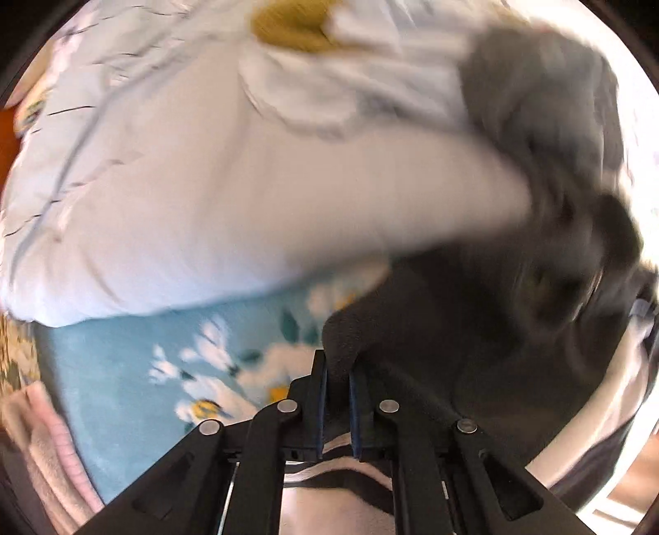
Depth to the surface at (218, 110), please. Tell me briefly. Answer: Maybe 0.108 m.
how far away is the surface at (198, 124) from the camera in this shot
Tell me briefly. Answer: 0.108 m.
What's the range from the camera to the surface at (525, 229)? Tell me briefly. Answer: Depth: 0.114 m.
From the camera, how far is the surface at (449, 97)? Tell me briefly. Answer: Looks like 0.103 m.
depth from camera for the surface at (480, 316)
Tell me briefly. Answer: 0.124 m, roughly.
Tell me how far into the scene the surface at (500, 405) sits, measured from the camera. Tell me briefly. Answer: 0.117 m or so.
What distance is the surface at (318, 169) from the camera at? Tell me briefly. Answer: Around 0.118 m.
